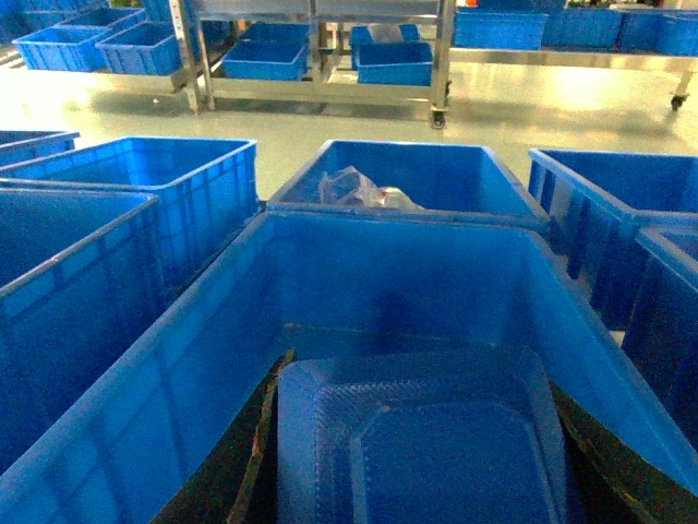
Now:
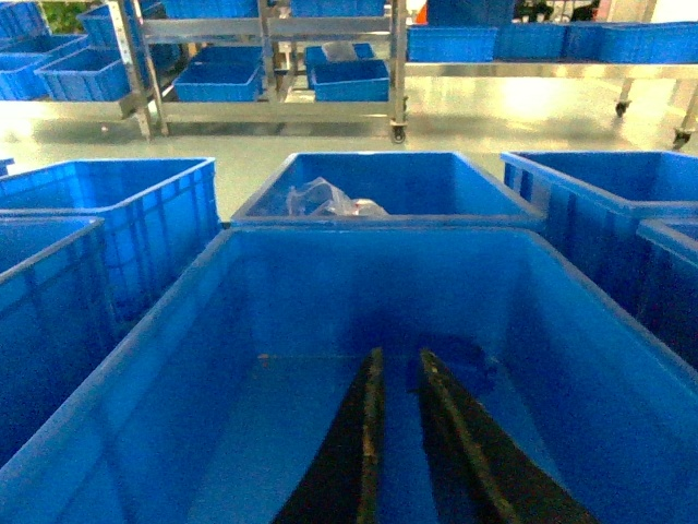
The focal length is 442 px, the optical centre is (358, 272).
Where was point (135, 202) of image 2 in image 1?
[185, 181]
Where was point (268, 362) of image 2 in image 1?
[293, 330]
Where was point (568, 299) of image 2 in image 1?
[552, 296]
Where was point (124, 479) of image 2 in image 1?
[174, 407]
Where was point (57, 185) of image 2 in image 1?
[116, 158]
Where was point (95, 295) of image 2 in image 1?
[149, 262]
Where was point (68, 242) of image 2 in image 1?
[130, 216]
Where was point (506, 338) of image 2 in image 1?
[504, 327]
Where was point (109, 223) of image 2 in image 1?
[163, 199]
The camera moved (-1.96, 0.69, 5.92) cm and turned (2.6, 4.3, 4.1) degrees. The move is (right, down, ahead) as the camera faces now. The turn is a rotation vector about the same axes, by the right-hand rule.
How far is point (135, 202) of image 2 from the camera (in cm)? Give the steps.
Match in image 1: (185, 181)
Lens distortion: small
Corrected for the turn = (185, 181) rotated by (-2.6, -4.3, -4.1) degrees = (141, 213)
Parallax in y = 213 − 202 = 11 px
Pixels from centre = 213 − 272 = -59 px
Depth = (focal length × move down − pixels from centre × move ahead) ÷ parallax = (442 × 0.69 − (-59) × 5.92) ÷ 11 = (304.98 − (-349.28)) ÷ 11 = 654.26 ÷ 11 = 59.5 cm
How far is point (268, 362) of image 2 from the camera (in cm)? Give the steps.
Match in image 1: (293, 330)
Lens distortion: small
Corrected for the turn = (293, 330) rotated by (-2.6, -4.3, -4.1) degrees = (263, 357)
Parallax in x = 263 − 268 = -5 px, too small to triangulate
Depth ≈ 49.6 cm
